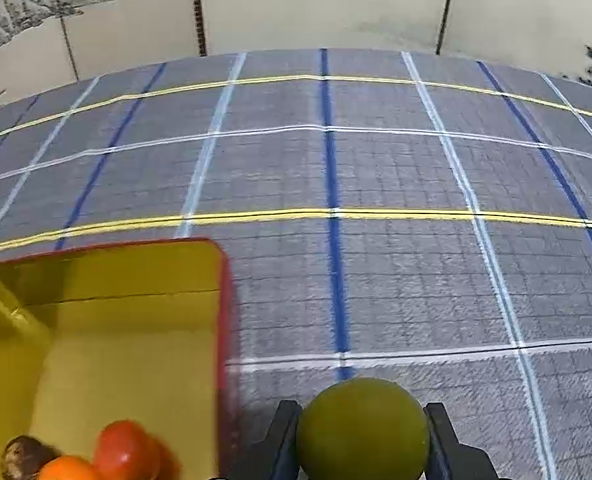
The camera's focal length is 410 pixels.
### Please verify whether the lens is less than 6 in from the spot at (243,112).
nope

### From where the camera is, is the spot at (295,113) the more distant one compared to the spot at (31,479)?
yep

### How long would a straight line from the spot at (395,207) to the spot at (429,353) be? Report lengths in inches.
4.5

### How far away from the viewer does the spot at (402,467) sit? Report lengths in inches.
3.3

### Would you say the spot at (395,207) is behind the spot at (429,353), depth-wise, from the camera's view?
yep

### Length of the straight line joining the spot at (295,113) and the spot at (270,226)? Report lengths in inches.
5.9

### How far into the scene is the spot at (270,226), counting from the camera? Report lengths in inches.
10.7

